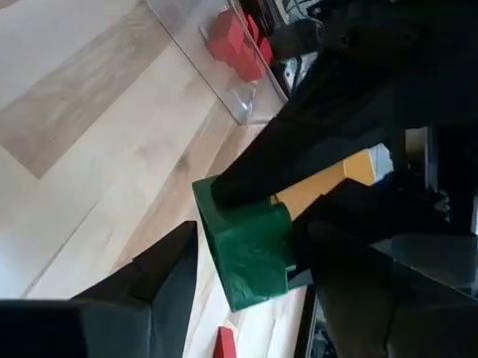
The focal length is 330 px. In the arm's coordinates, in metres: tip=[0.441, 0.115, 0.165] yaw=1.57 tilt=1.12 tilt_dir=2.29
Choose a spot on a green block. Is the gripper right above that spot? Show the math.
Green block: pixel (248, 229)
Going straight down, the gripper lands at: (9, 250)
Offset right in the image: about -0.018 m, after correcting for the viewing angle (in raw pixels, the point is right of the landing spot)
Offset up in the image: about 0.000 m
Image right, in the arm's axes = (cos(yaw), sin(yaw)) = (cos(1.57), sin(1.57)) = (0.001, 1.000)
Image up, in the arm's axes = (-sin(yaw), cos(yaw)) = (-1.000, 0.001)
Move = offset right * image right + offset up * image up = -0.018 * (0.001, 1.000) + 0.000 * (-1.000, 0.001) = (0.000, -0.018) m
Target = tip + move = (0.441, 0.115) + (0.000, -0.018) = (0.441, 0.097) m
Distance to move = sqrt(0.000^2 + (-0.018)^2) = 0.018 m
Lined up (within 0.02 m)? 0.018 < 0.02, so yes
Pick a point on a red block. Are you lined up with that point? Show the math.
Red block: pixel (226, 30)
Going straight down, the gripper lands at: (9, 250)
Offset right in the image: about 0.193 m
Offset up in the image: about 0.282 m
Image right, in the arm's axes = (cos(yaw), sin(yaw)) = (cos(1.57), sin(1.57)) = (0.001, 1.000)
Image up, in the arm's axes = (-sin(yaw), cos(yaw)) = (-1.000, 0.001)
Move = offset right * image right + offset up * image up = 0.193 * (0.001, 1.000) + 0.282 * (-1.000, 0.001) = (-0.282, 0.193) m
Target = tip + move = (0.441, 0.115) + (-0.282, 0.193) = (0.159, 0.308) m
Distance to move = sqrt((-0.282)^2 + 0.193^2) = 0.342 m
Lined up (within 0.02 m)? 0.342 >= 0.02, so no
